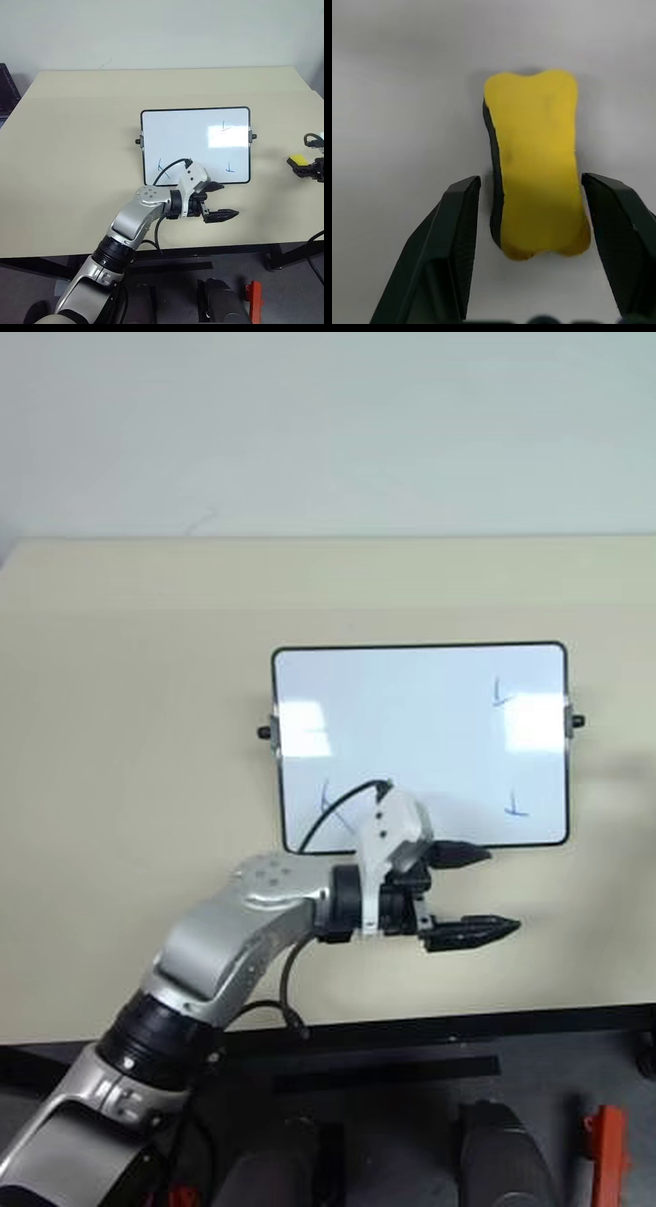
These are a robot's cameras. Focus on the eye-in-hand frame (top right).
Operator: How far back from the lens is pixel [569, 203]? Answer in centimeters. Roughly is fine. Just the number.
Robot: 10
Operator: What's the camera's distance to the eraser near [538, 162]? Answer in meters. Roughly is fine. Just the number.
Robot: 0.10
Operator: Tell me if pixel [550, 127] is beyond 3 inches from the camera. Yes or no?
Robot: Yes.
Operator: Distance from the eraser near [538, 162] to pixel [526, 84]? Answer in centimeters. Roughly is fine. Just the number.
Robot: 3
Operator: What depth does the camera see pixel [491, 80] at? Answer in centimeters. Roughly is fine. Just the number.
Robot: 10
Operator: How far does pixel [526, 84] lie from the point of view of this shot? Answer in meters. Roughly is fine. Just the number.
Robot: 0.10
